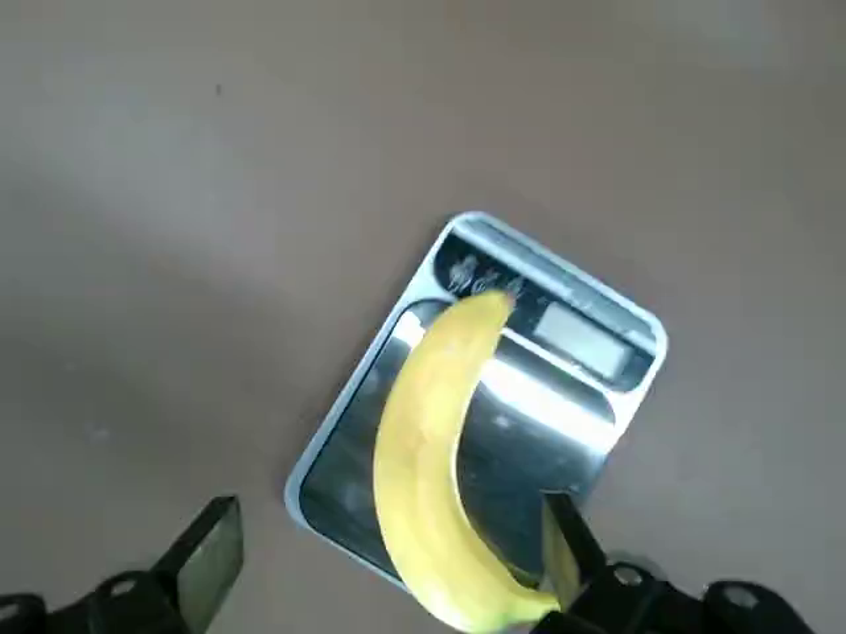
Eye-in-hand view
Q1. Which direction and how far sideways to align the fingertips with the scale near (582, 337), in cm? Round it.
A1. right by 10 centimetres

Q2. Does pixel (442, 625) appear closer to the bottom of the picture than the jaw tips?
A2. yes

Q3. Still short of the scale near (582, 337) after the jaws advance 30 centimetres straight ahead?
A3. no

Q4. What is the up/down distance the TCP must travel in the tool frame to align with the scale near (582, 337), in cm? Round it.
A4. up by 3 centimetres

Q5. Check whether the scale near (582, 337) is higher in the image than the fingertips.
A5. yes

